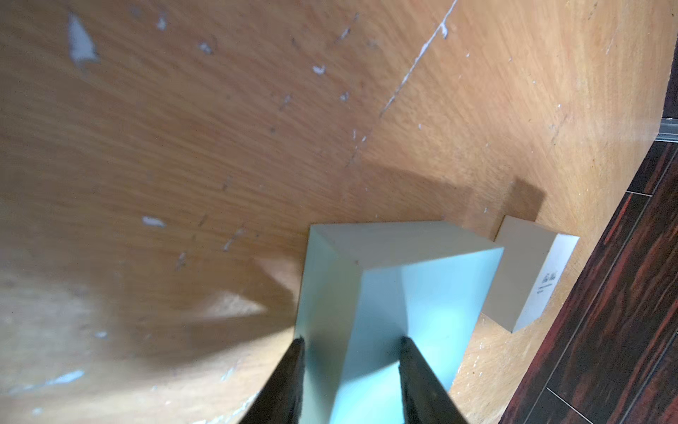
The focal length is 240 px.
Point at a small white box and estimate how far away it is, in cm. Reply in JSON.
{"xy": [537, 249], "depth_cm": 17.7}
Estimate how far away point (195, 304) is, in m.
0.079
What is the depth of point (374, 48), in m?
0.085
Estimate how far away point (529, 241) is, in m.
0.181
